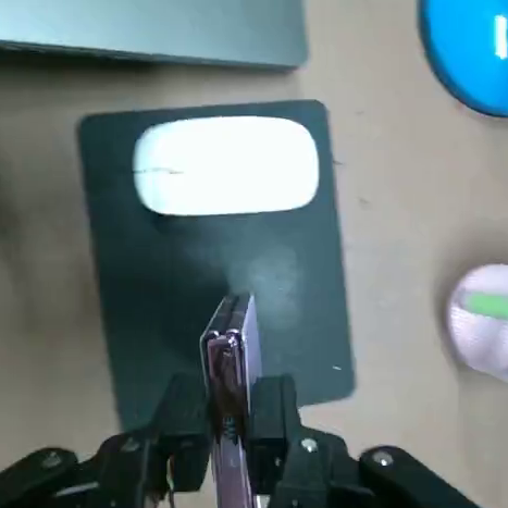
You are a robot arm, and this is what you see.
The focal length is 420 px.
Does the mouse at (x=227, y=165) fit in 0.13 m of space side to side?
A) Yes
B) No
A
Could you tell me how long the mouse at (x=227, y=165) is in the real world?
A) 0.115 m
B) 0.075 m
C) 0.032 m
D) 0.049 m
A
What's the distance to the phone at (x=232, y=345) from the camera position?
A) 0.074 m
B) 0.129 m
B
